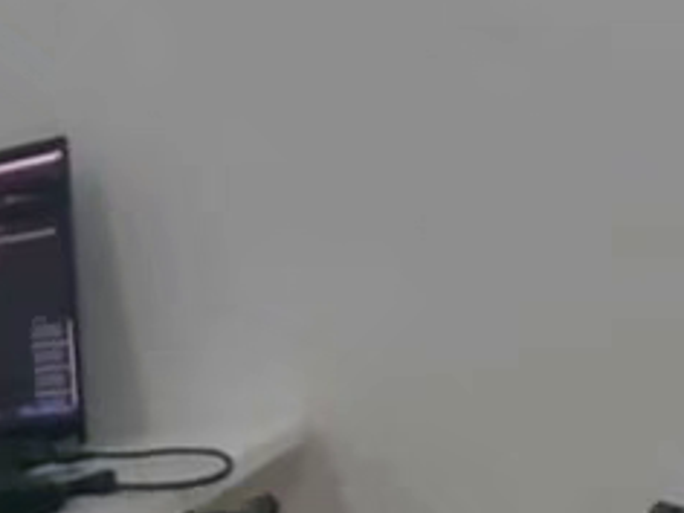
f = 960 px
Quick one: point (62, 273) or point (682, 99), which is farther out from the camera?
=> point (62, 273)
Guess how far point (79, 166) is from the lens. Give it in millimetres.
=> 857 mm
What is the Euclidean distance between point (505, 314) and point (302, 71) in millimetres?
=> 252 mm
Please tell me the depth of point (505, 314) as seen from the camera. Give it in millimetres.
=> 710 mm
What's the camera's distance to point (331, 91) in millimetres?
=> 761 mm
